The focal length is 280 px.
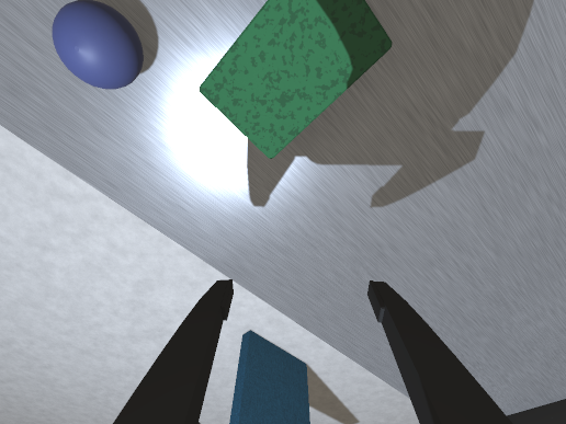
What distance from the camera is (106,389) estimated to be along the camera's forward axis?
5.839 ft

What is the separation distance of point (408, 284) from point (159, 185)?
0.25 meters

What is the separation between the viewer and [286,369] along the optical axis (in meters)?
1.43

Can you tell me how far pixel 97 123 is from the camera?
198 millimetres

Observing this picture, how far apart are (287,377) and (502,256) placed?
1409mm

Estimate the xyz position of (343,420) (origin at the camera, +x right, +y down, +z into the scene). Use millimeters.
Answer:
(432, 1480, 1952)

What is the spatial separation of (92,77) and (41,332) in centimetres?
192.3

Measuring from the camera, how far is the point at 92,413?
6.476 ft

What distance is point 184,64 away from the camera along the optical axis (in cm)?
17.7

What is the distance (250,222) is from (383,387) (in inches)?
75.70

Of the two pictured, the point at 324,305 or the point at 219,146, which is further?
the point at 324,305

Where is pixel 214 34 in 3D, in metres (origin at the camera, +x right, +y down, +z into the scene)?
(-0.042, -0.108, 0.169)

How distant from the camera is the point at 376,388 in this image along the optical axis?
1710 millimetres

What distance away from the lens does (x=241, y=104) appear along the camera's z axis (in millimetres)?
159

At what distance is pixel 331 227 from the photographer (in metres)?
0.24

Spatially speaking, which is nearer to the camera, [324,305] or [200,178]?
[200,178]
